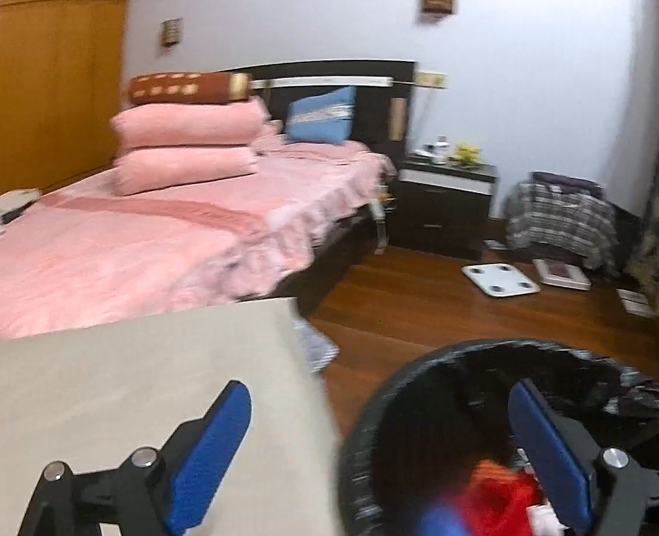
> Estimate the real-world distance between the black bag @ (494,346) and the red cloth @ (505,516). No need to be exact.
About 0.2 m.
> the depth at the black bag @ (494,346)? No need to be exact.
About 0.4 m.
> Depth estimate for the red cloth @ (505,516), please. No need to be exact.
About 0.2 m.
